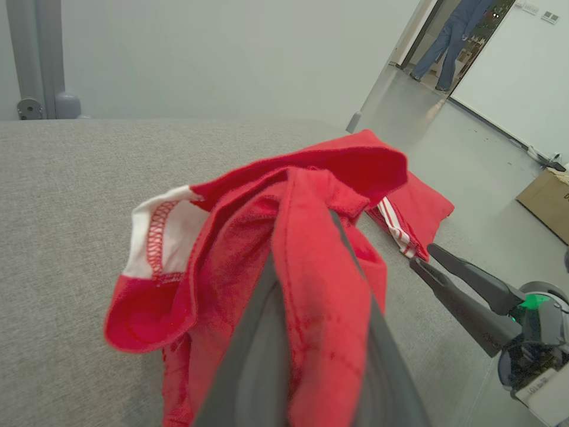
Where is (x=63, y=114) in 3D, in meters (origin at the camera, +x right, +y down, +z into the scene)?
(-0.441, -0.198, 0.580)

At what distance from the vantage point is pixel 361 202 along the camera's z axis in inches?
4.10

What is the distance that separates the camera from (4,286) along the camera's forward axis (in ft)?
0.589

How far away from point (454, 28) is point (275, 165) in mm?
4642

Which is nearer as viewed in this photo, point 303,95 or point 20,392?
point 20,392

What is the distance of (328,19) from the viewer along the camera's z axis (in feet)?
2.520

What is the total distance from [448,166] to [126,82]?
2.068 metres

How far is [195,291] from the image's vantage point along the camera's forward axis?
4.06 inches

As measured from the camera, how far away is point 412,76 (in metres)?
4.003

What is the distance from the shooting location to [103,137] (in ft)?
1.051

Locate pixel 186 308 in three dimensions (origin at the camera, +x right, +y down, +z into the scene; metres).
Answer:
(-0.034, 0.033, 0.104)

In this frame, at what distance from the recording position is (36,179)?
0.245m

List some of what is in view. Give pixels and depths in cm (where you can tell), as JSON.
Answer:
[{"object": "red garment", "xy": [255, 237]}, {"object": "person", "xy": [450, 41], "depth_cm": 353.6}]

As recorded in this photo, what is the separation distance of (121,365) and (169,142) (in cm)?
25.3

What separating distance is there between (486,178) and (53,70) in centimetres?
250.2

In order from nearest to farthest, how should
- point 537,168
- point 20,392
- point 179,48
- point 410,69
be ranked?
point 20,392, point 179,48, point 537,168, point 410,69

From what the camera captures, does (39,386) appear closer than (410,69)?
Yes

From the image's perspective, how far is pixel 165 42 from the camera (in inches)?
23.49
